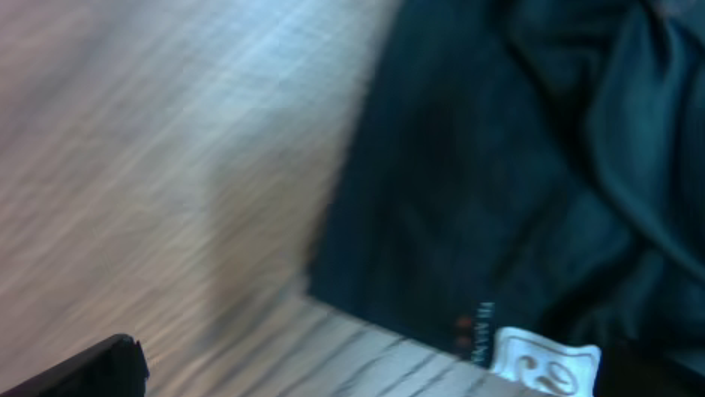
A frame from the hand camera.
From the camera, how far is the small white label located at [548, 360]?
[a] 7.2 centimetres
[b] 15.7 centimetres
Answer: [b] 15.7 centimetres
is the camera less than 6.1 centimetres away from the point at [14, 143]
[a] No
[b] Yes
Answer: [a] No
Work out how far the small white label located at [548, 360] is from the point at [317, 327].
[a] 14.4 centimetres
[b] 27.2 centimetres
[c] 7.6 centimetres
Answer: [c] 7.6 centimetres
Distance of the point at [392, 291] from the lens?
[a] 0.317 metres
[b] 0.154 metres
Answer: [b] 0.154 metres
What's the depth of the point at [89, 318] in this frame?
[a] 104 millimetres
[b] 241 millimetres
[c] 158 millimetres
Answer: [c] 158 millimetres
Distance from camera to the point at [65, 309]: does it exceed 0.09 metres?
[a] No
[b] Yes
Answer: [b] Yes
